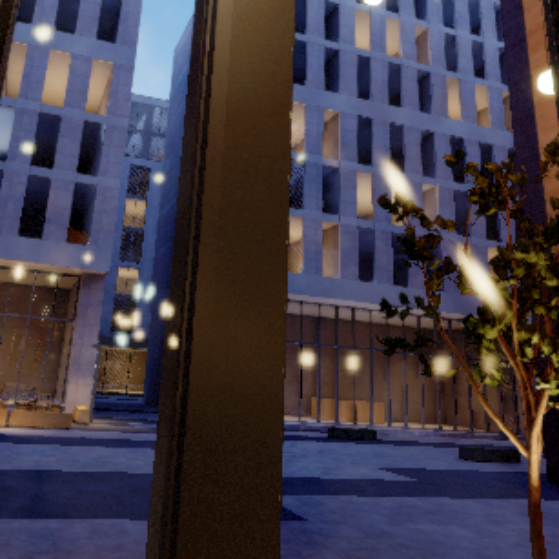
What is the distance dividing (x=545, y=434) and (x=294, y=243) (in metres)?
19.1

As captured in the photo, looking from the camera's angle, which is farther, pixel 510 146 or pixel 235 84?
pixel 510 146

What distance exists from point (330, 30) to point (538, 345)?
101 ft

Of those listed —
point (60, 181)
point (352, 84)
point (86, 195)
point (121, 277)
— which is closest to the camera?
point (60, 181)

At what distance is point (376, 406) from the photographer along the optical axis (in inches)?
1391

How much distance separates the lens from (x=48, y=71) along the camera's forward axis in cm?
2678

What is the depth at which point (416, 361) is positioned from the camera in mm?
40152

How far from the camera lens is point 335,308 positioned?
31.6m

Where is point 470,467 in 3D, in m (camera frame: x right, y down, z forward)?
(5.54, 5.40, 19.61)

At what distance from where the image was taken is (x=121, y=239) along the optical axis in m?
50.1

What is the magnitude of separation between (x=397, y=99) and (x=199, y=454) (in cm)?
3823

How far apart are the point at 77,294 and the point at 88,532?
63.6 ft

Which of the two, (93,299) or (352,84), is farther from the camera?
(352,84)

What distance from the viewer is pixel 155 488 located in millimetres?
1364

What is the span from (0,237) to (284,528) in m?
18.7

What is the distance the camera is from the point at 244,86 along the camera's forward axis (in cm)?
147

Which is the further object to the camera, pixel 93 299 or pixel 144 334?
pixel 144 334

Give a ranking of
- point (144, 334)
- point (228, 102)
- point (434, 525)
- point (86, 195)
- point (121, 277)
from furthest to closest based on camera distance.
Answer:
1. point (121, 277)
2. point (144, 334)
3. point (86, 195)
4. point (434, 525)
5. point (228, 102)

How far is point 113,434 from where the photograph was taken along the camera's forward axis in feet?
64.4

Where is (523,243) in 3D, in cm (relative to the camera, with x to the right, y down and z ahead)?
(194, -34, 506)

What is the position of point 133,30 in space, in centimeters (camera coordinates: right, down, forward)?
(-717, -1227, 2645)

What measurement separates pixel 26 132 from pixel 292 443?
658 inches

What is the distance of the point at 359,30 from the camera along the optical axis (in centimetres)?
3465
